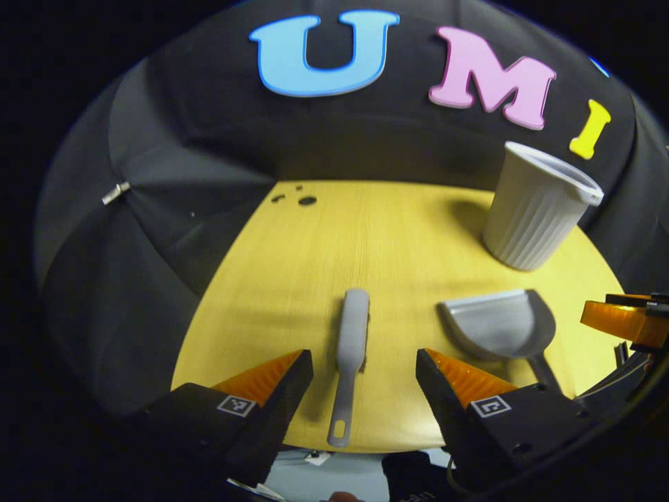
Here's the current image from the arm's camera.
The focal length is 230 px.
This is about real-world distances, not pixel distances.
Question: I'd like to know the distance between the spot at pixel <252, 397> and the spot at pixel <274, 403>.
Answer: 1.2 cm

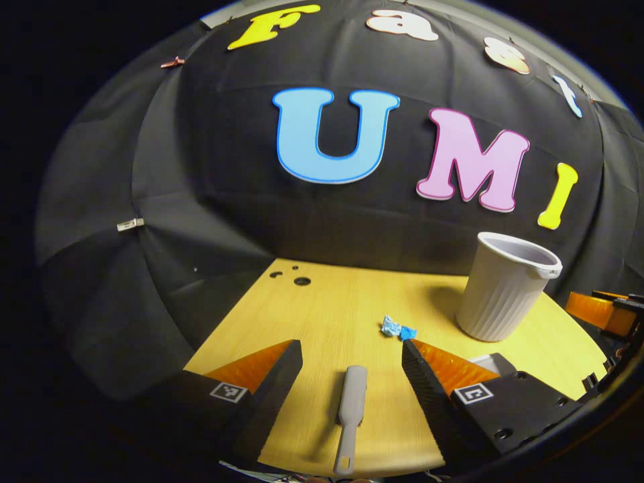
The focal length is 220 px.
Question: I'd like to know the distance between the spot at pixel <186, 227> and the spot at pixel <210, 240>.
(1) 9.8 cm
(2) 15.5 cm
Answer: 1

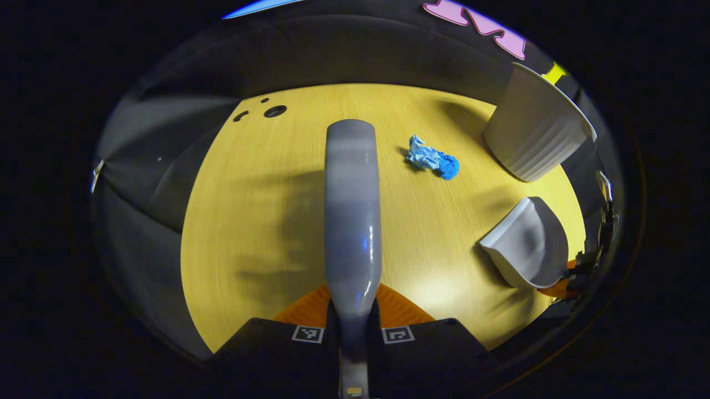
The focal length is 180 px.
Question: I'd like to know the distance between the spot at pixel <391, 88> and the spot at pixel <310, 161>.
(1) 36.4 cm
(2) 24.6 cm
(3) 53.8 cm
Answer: 1

